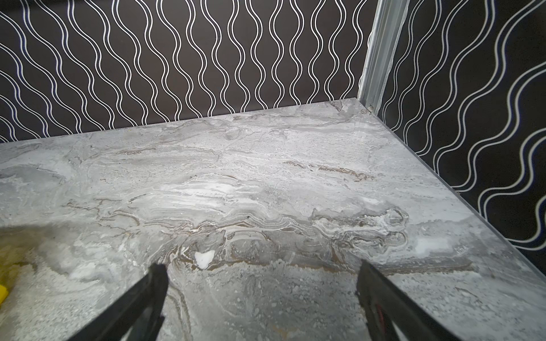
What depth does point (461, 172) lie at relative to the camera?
0.27 meters

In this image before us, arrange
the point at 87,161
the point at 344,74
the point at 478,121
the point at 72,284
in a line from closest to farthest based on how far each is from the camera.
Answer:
the point at 72,284
the point at 478,121
the point at 87,161
the point at 344,74

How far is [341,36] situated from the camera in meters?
0.39

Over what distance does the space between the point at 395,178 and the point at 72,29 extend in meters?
0.61

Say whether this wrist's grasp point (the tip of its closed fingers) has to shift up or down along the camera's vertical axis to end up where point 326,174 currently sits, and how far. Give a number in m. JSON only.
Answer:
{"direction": "up", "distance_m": 0.040}

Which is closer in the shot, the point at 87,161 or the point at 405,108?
the point at 87,161

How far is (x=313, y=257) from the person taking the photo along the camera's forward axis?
189 mm

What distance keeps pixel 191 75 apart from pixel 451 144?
0.48 meters

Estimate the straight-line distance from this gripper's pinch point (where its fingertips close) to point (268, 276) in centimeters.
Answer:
9.9

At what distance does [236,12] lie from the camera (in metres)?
0.36

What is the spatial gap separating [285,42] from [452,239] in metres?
0.39

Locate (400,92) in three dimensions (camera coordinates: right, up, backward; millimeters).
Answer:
(270, 136, -378)

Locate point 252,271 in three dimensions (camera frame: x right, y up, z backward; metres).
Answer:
(-0.012, -0.096, -0.186)

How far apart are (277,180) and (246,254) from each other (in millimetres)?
105

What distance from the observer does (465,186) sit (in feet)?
0.90

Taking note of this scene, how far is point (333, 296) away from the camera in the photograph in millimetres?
164

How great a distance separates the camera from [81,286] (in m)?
0.19

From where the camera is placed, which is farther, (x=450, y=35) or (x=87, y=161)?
(x=87, y=161)

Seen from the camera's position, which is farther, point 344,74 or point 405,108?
point 344,74

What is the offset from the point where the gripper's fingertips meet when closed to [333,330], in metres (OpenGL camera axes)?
(0.055, -0.069, -0.054)

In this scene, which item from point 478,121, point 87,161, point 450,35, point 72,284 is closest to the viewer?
point 72,284

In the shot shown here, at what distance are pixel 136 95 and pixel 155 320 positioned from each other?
18.92 inches

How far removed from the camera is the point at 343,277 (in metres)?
0.17

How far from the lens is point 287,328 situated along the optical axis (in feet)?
0.50

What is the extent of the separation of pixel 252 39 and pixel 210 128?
188 millimetres

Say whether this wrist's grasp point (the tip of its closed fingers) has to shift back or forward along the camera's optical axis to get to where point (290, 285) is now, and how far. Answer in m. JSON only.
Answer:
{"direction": "forward", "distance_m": 0.079}

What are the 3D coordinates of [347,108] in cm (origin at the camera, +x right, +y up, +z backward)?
(17.2, 11.2, -39.7)
